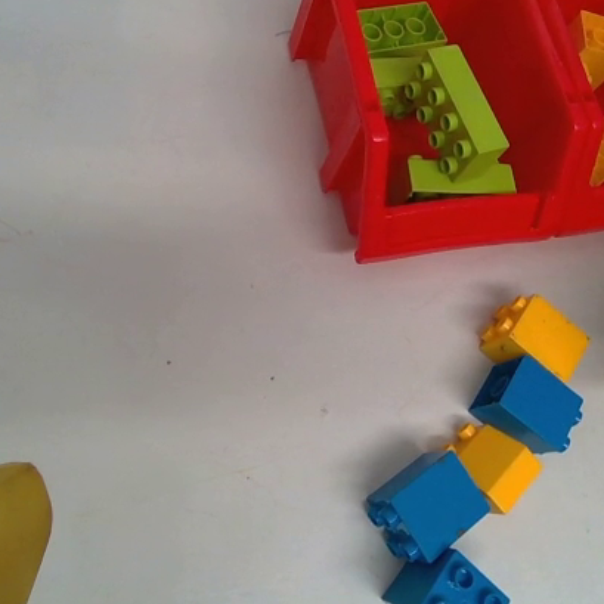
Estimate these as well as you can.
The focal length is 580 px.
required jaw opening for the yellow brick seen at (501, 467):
1 inch
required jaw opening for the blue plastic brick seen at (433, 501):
2 inches
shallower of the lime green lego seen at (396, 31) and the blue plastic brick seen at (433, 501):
the blue plastic brick
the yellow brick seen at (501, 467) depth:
11 inches
